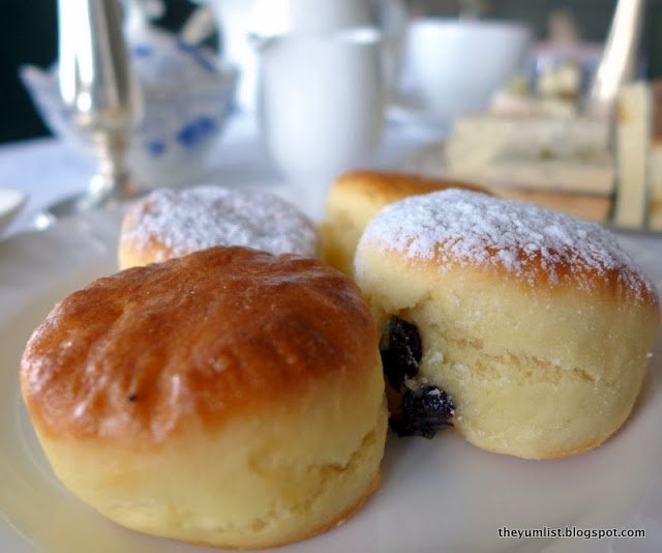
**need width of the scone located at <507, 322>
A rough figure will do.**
6 cm

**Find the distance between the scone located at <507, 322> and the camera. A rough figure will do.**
16 cm

